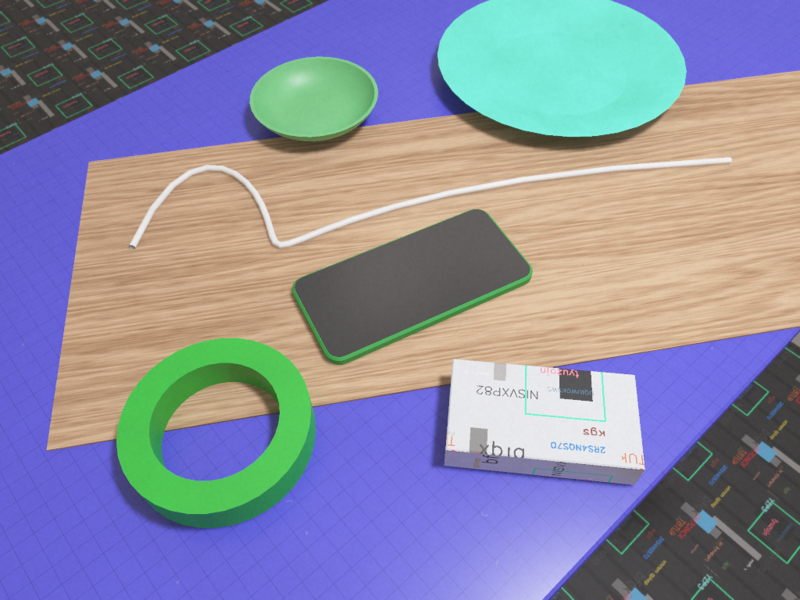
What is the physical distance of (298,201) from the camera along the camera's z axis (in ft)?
1.739

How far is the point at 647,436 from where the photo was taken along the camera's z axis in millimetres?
409

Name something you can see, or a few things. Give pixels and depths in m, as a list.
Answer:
- phone [408,284]: 0.469 m

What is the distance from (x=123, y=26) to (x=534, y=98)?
1.988m

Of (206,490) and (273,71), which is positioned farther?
(273,71)

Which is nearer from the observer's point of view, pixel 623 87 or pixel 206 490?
pixel 206 490

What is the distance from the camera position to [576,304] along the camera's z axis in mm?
466

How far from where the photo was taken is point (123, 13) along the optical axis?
220.3 cm

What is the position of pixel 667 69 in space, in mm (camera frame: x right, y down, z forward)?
(239, -206, 598)

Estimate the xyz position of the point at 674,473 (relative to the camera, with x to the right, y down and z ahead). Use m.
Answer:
(0.511, 0.322, 1.244)

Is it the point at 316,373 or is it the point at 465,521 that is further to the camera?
the point at 316,373

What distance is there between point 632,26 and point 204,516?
0.573 m

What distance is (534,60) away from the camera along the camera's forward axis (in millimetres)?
629

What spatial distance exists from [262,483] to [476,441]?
121 mm

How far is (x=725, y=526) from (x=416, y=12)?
40.22 inches

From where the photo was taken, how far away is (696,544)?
1.167 metres

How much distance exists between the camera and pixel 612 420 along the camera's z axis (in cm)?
38.8

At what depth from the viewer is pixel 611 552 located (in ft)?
3.810
